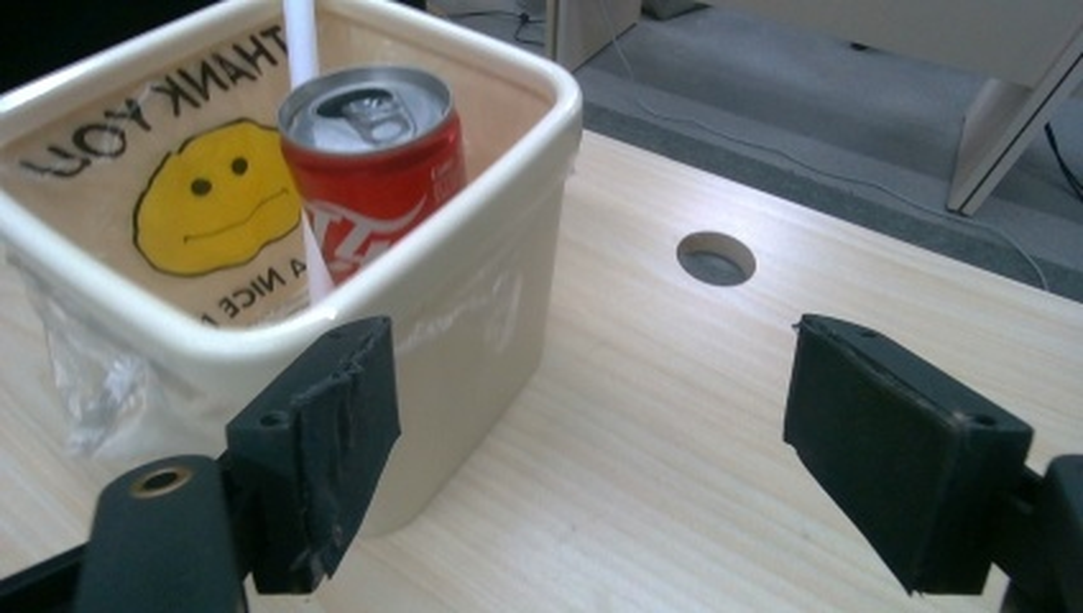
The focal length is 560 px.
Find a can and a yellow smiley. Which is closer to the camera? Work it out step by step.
Can: pixel (371, 128), depth ≈ 16.8 cm
Yellow smiley: pixel (220, 200), depth ≈ 25.4 cm
Comparison: 16.8 < 25.4
Closer to the camera: can
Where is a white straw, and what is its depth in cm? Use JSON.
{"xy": [300, 34], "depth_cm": 22.7}
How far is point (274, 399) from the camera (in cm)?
6.9
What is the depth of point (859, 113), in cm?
168.5
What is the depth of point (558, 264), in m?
0.345
